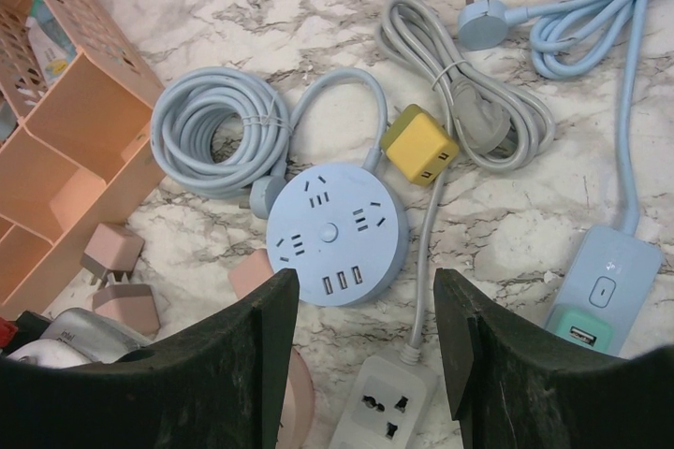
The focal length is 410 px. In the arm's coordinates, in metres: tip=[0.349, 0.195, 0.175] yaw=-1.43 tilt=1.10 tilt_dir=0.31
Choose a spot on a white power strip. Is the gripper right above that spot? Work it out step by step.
White power strip: pixel (387, 406)
Going straight down, the gripper lands at: (444, 290)
Error right in the picture ~ -0.037 m
Error up in the picture ~ -0.077 m
Picture right, in the arm's axes = (cos(yaw), sin(yaw)) = (cos(-1.43), sin(-1.43)) = (0.140, -0.990)
Picture up, in the arm's axes = (-sin(yaw), cos(yaw)) = (0.990, 0.140)
Move = error right * picture right + error up * picture up = -0.037 * (0.140, -0.990) + (-0.077) * (0.990, 0.140) = (-0.081, 0.026) m
Goal = tip + move = (0.349, 0.195) + (-0.081, 0.026) = (0.268, 0.221) m
Distance to move = sqrt((-0.081)**2 + 0.026**2) = 0.085 m
Lined up (within 0.02 m)? 0.085 >= 0.02, so no
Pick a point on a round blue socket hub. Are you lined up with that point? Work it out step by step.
Round blue socket hub: pixel (337, 224)
Going straight down, the gripper lands at: (444, 290)
Error right in the picture ~ -0.072 m
Error up in the picture ~ 0.049 m
Picture right, in the arm's axes = (cos(yaw), sin(yaw)) = (cos(-1.43), sin(-1.43)) = (0.140, -0.990)
Picture up, in the arm's axes = (-sin(yaw), cos(yaw)) = (0.990, 0.140)
Move = error right * picture right + error up * picture up = -0.072 * (0.140, -0.990) + 0.049 * (0.990, 0.140) = (0.038, 0.078) m
Goal = tip + move = (0.349, 0.195) + (0.038, 0.078) = (0.387, 0.273) m
Distance to move = sqrt(0.038**2 + 0.078**2) = 0.087 m
Lined up (within 0.02 m)? 0.087 >= 0.02, so no
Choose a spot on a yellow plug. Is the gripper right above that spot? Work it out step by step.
Yellow plug: pixel (417, 144)
Going straight down, the gripper lands at: (444, 290)
Error right in the picture ~ -0.009 m
Error up in the picture ~ 0.100 m
Picture right, in the arm's axes = (cos(yaw), sin(yaw)) = (cos(-1.43), sin(-1.43)) = (0.140, -0.990)
Picture up, in the arm's axes = (-sin(yaw), cos(yaw)) = (0.990, 0.140)
Move = error right * picture right + error up * picture up = -0.009 * (0.140, -0.990) + 0.100 * (0.990, 0.140) = (0.098, 0.023) m
Goal = tip + move = (0.349, 0.195) + (0.098, 0.023) = (0.447, 0.218) m
Distance to move = sqrt(0.098**2 + 0.023**2) = 0.101 m
Lined up (within 0.02 m)? 0.101 >= 0.02, so no
